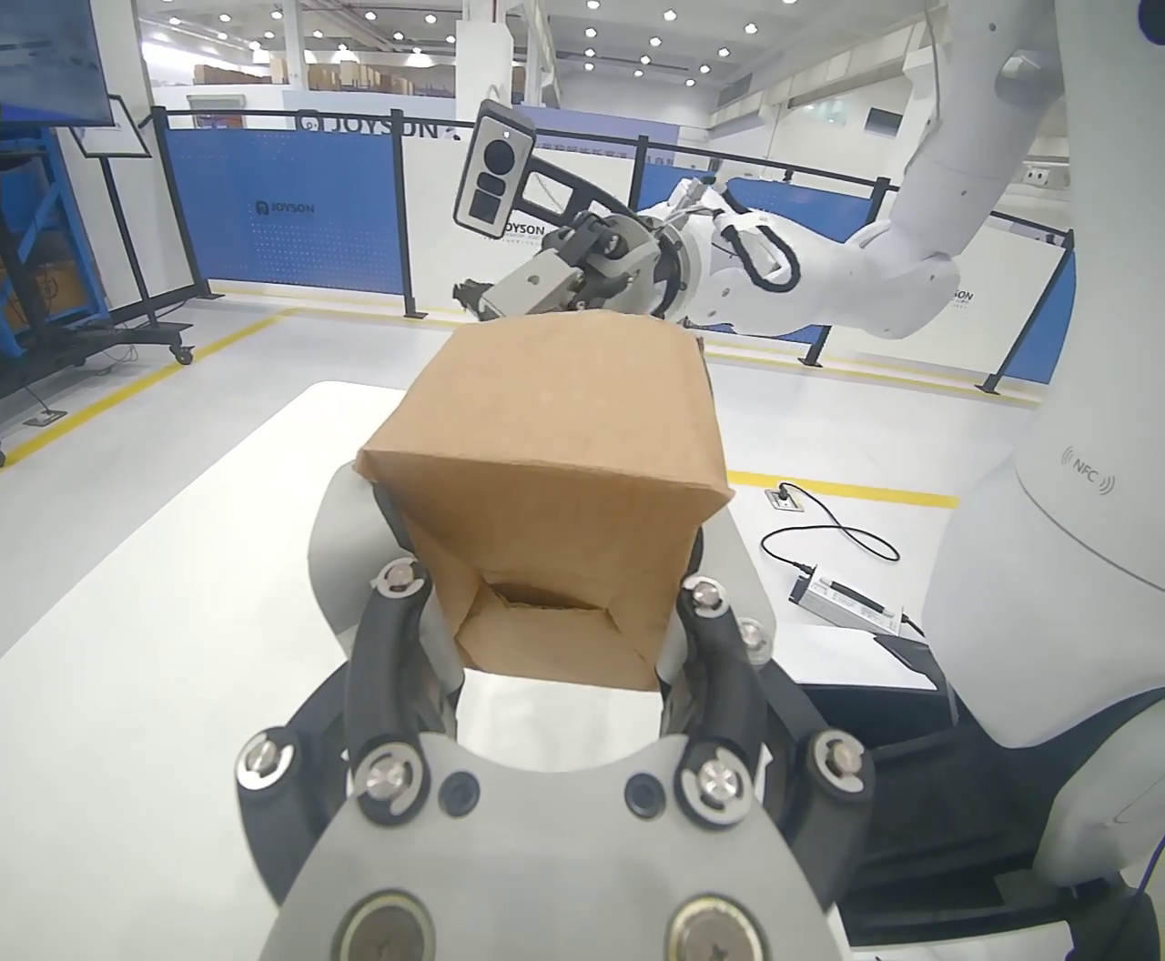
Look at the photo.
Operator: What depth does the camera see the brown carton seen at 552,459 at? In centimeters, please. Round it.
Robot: Approximately 9 cm
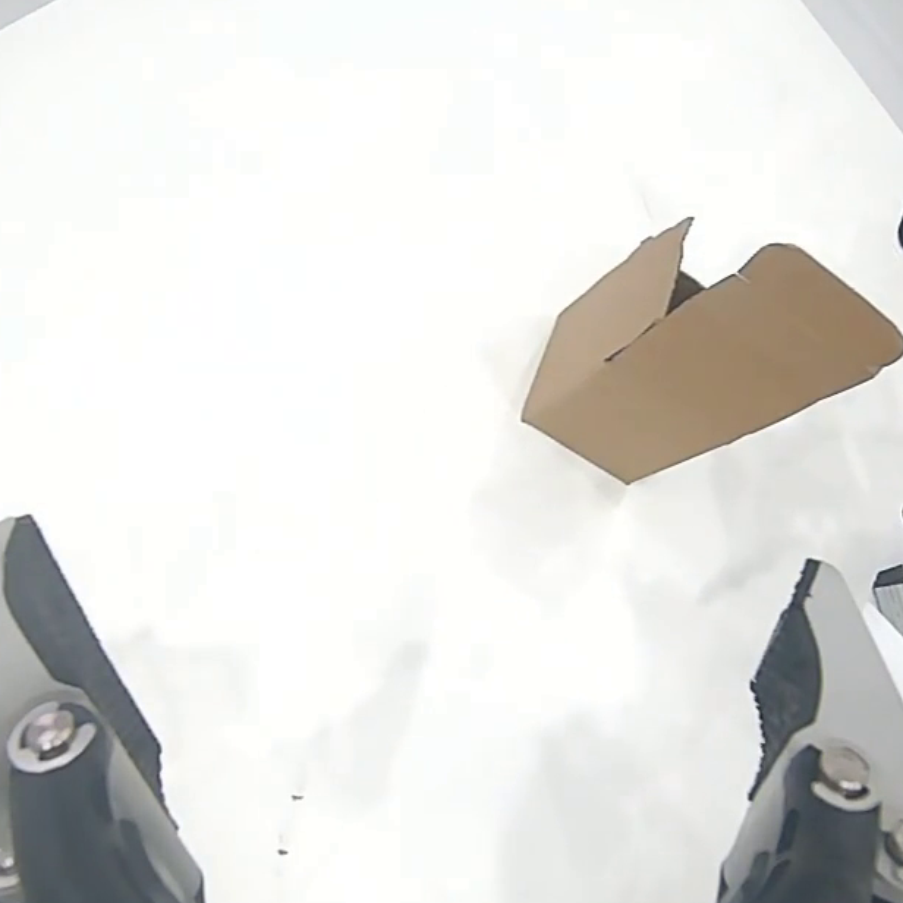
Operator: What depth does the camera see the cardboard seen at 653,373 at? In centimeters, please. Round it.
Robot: Approximately 33 cm
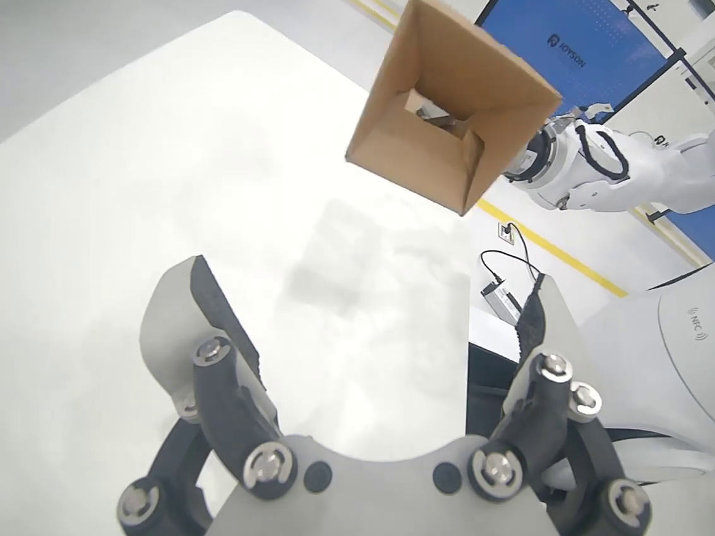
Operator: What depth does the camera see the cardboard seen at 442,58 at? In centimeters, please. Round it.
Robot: Approximately 14 cm
